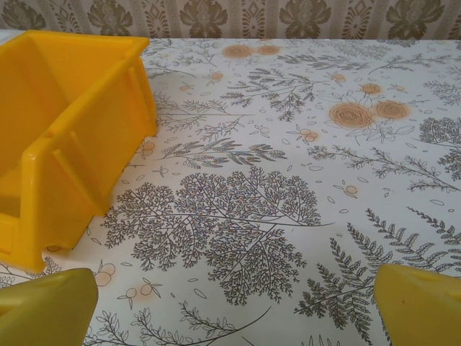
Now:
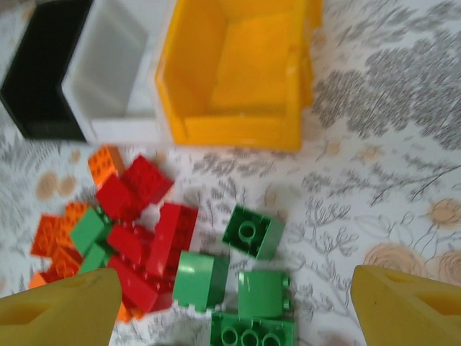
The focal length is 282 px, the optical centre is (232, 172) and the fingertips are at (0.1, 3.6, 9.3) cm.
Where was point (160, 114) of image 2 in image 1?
out of view
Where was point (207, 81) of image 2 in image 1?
[5, 162]
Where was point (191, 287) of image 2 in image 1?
out of view
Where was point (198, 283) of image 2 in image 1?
out of view
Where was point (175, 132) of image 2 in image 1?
out of view
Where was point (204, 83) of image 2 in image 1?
out of view
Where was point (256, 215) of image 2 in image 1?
out of view
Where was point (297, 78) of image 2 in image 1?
[35, 170]
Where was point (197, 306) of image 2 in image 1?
out of view
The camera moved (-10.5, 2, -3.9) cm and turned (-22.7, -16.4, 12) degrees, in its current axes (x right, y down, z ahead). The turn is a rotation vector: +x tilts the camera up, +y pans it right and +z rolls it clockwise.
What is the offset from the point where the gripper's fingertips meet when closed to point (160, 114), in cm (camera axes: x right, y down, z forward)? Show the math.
Match in image 1: out of view, so can't triangulate
Estimated depth ≈ 25.5 cm
Right of the camera = (x − centre x) × depth / focal length = (160 − 232) × 25.5 / 282 = -6.5 cm
Down from the camera = (y − centre y) × depth / focal length = (114 − 172) × 25.5 / 282 = -5.2 cm
Offset = (right, down, depth) − fingertips = (-6.5, -5.2, 25.5) − (0.1, 3.6, 9.3) = (-6.6, -8.8, 16.2) cm
Would the fingertips close on that exact spot? no
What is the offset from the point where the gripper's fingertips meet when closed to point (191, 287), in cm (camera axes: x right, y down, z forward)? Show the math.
Match in image 1: out of view, so can't triangulate
Estimated depth ≈ 22.1 cm
Right of the camera = (x − centre x) × depth / focal length = (191 − 232) × 22.1 / 282 = -3.2 cm
Down from the camera = (y − centre y) × depth / focal length = (287 − 172) × 22.1 / 282 = 9.0 cm
Offset = (right, down, depth) − fingertips = (-3.2, 9.0, 22.1) − (0.1, 3.6, 9.3) = (-3.3, 5.4, 12.8) cm
Would the fingertips close on that exact spot? no
